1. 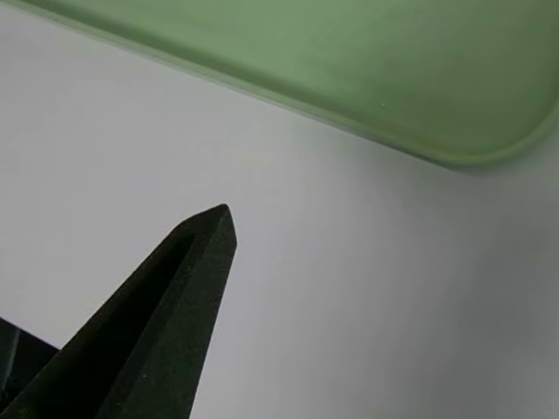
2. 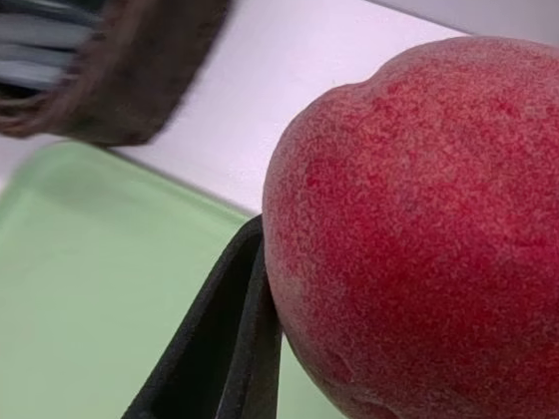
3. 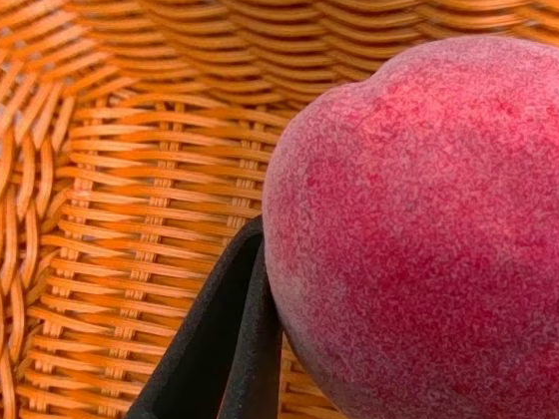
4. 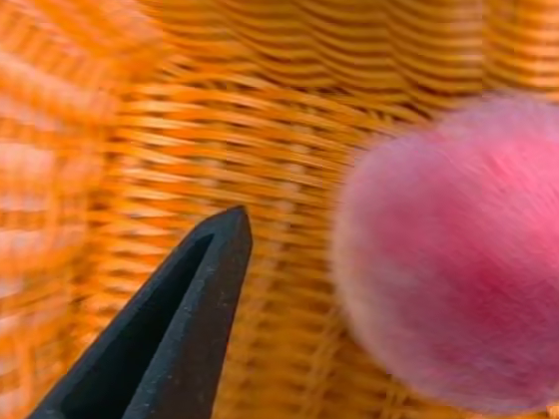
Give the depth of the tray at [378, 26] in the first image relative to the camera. Maybe 23.4 centimetres.
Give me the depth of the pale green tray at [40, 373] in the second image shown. 39.6 centimetres or so.
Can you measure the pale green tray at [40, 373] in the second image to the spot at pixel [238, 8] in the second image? Roughly 26.7 centimetres in a straight line.
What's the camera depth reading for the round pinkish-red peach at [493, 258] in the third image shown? Close to 7.8 centimetres.
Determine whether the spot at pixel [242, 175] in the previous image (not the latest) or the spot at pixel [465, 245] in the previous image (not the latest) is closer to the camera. The spot at pixel [465, 245] in the previous image (not the latest), I think.
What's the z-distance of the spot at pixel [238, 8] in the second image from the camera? Somewhere near 47.5 centimetres.
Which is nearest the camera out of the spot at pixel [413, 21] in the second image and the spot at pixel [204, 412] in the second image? The nearer one is the spot at pixel [204, 412] in the second image.
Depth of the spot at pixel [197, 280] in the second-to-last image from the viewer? Roughly 20.1 centimetres.
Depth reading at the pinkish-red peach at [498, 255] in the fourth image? Around 13.1 centimetres.
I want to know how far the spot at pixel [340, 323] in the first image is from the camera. Looks like 24.7 centimetres.
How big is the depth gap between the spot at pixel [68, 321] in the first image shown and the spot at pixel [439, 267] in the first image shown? Something like 9.0 centimetres.
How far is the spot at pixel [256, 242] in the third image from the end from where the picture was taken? Close to 11.2 centimetres.
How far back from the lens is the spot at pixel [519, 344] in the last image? The depth is 13.3 centimetres.
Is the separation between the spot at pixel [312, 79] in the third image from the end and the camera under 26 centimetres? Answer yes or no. no
